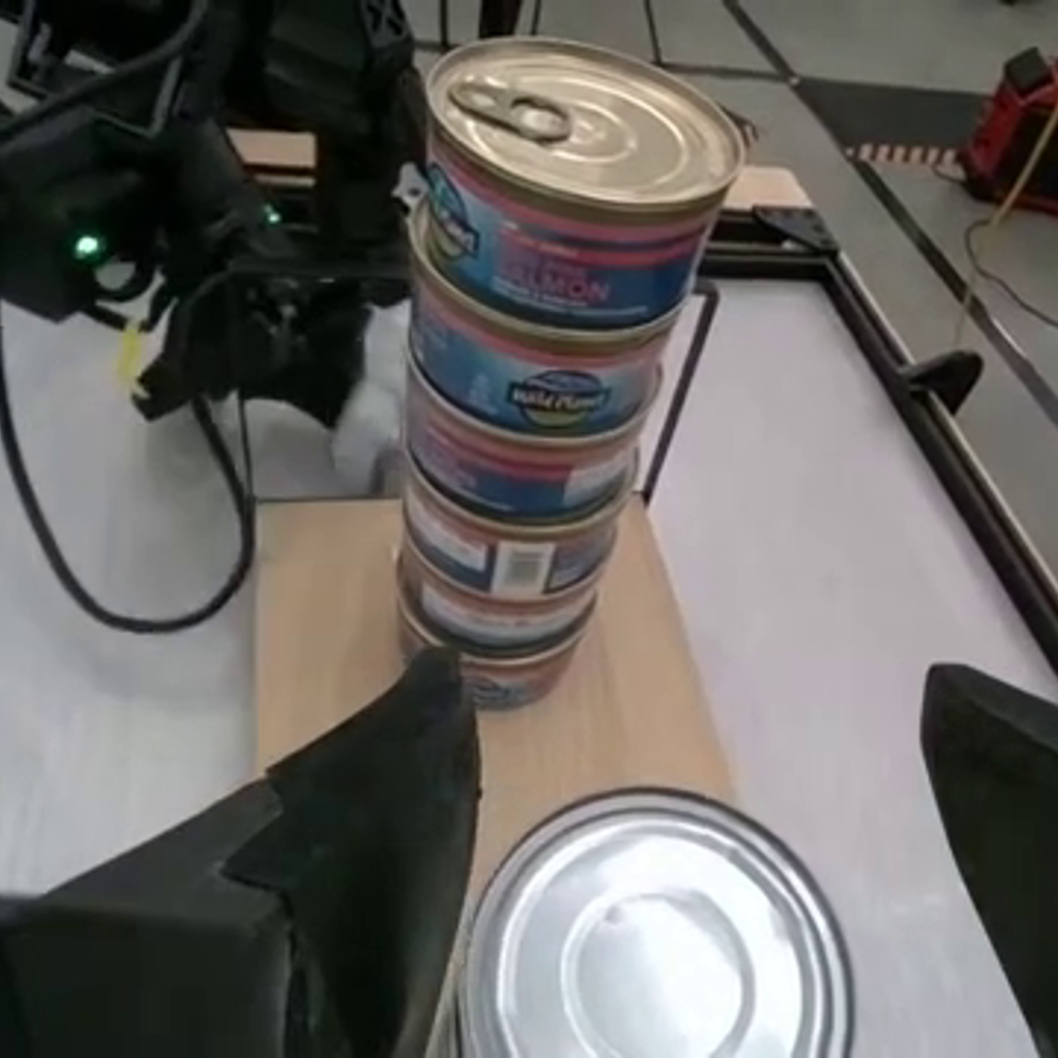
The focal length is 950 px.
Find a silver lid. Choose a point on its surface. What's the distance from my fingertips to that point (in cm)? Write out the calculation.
Where the fingertips would meet: pixel (713, 695), depth ≈ 10.9 cm
Silver lid: pixel (574, 119), depth ≈ 26.2 cm
Ahead = object depth − fingertip depth = 26.2 − 10.9 = 15.3 cm
Right of the fingertips ≈ -2.3 cm
Down from the fingertips ≈ -13.3 cm
Straight-line distance = √(ahead² + right² + down²) = √(15.3² + (-2.3)² + (-13.3)²) = 20.4 cm
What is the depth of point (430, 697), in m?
0.09
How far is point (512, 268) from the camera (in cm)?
25.6
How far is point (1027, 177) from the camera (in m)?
2.85
